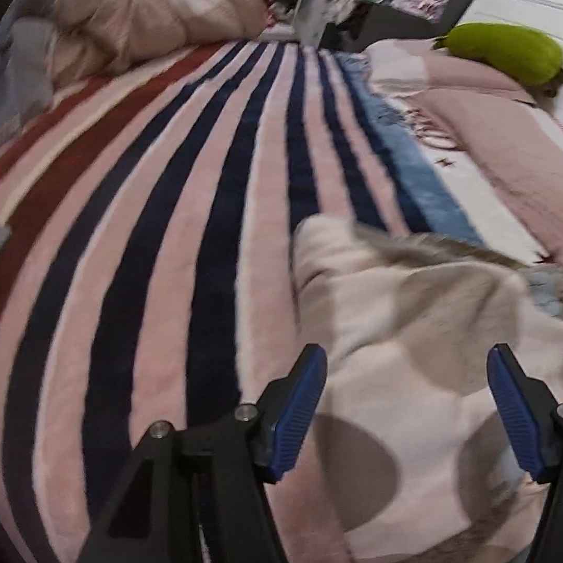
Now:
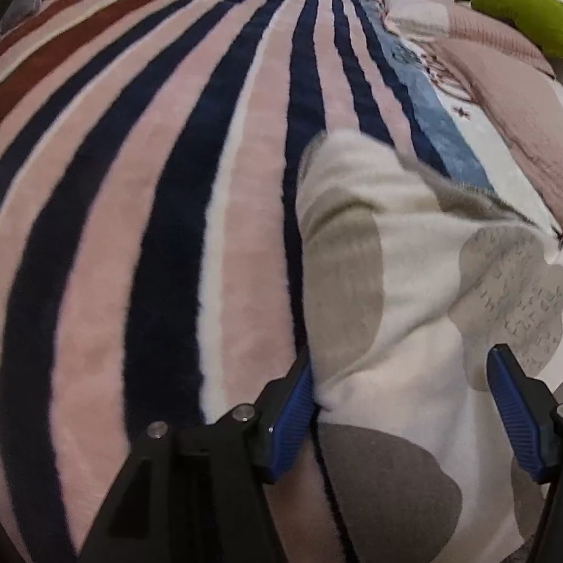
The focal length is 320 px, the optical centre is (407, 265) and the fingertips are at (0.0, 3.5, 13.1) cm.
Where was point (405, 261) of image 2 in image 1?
[351, 307]
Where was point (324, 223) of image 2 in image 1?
[305, 286]
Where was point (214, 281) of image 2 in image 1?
[245, 329]
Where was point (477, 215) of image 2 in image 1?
[420, 263]
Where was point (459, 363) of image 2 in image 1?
[418, 376]
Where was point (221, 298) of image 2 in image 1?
[251, 340]
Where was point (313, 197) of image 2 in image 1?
[298, 269]
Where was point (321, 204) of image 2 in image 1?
[303, 274]
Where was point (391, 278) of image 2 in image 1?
[340, 319]
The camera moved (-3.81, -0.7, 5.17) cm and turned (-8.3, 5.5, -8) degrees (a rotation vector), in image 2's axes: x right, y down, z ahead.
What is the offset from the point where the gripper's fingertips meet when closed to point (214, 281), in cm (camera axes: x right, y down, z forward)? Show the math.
Match in image 1: (245, 329)
Lens distortion: too large to triangulate
Depth ≈ 11.8 cm
Right of the camera ≈ -8.3 cm
Down from the camera ≈ 0.7 cm
Offset = (right, down, depth) − fingertips = (-8.3, 0.7, 11.8) − (0.0, 3.5, 13.1) = (-8.3, -2.8, -1.3) cm
Would closing now pinch that exact spot? no
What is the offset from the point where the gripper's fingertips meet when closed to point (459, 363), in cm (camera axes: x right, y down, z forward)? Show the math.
Match in image 1: (418, 376)
Lens distortion: small
Corrected for the turn = (418, 376) rotated by (8.3, -5.5, 8) degrees = (376, 325)
Parallax in x = 376 − 459 = -83 px
Pixels from centre = 376 − 407 = -31 px
Depth = (focal length × move right − pixels from centre × move ahead) / parallax = (320 × (-3.81) − (-31) × 5.17) / (-83) = (-1219.2 − (-160.27)) / (-83) = -1058.93 / (-83) = 12.8 cm
Right of the camera ≈ 2.2 cm
Down from the camera ≈ 4.1 cm
Offset = (right, down, depth) − fingertips = (2.2, 4.1, 12.8) − (0.0, 3.5, 13.1) = (2.2, 0.6, -0.3) cm
Would closing now pinch that exact spot? maybe
